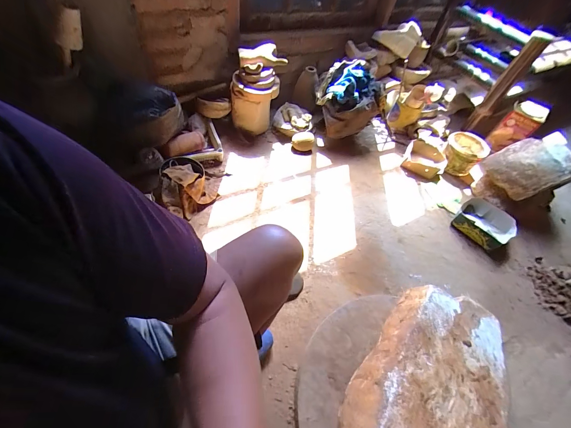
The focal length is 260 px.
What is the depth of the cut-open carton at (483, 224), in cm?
109.4
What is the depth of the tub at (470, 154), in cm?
130.9
